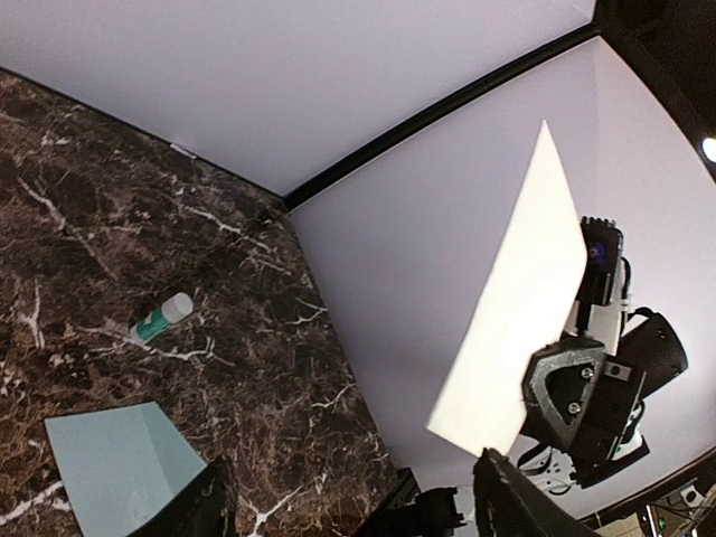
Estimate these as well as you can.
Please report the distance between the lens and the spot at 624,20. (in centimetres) Maybe 178.5 cm.
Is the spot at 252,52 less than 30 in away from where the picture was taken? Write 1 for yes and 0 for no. 1
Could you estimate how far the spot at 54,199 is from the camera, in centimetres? Depth: 34.0 cm.
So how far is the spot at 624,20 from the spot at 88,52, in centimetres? They're about 303.2 cm apart.
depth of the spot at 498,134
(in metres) I'd estimate 0.810 m.
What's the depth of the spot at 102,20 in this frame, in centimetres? Roughly 35.7 cm from the viewpoint.
